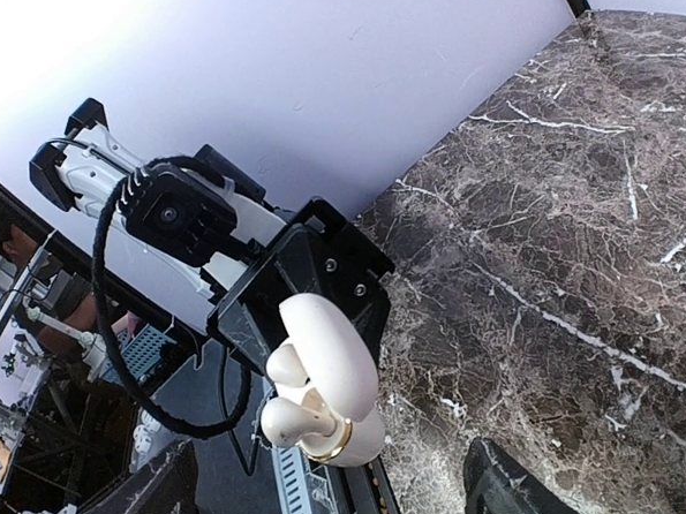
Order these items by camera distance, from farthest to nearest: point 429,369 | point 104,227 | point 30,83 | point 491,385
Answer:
point 30,83 > point 429,369 > point 491,385 > point 104,227

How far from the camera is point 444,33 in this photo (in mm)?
580

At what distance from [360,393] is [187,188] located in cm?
11.5

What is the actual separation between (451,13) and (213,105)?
422 mm

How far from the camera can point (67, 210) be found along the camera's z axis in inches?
14.43

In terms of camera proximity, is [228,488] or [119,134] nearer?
[228,488]

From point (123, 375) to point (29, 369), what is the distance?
3574 millimetres

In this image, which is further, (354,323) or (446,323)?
(446,323)

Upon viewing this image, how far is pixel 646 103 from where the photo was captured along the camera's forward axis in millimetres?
345

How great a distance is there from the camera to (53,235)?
55.4cm

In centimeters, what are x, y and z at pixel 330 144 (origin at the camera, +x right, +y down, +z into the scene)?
(-2.0, -18.3, 62.8)

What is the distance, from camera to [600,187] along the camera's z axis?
1.117 feet

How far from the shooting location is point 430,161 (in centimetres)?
58.7

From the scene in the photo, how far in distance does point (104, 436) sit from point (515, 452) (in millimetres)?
3432

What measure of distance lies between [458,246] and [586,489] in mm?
292

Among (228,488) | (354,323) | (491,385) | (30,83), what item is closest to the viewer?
(354,323)

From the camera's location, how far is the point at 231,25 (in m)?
0.507

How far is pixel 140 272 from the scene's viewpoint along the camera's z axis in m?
0.649

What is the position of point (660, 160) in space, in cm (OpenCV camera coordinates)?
(31.6, -9.7, 29.9)

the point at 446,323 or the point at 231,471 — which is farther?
the point at 231,471

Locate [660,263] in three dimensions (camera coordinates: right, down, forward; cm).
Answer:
(26.1, 0.4, 25.3)

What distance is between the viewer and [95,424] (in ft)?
8.740

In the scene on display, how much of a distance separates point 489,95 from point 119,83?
0.627 metres
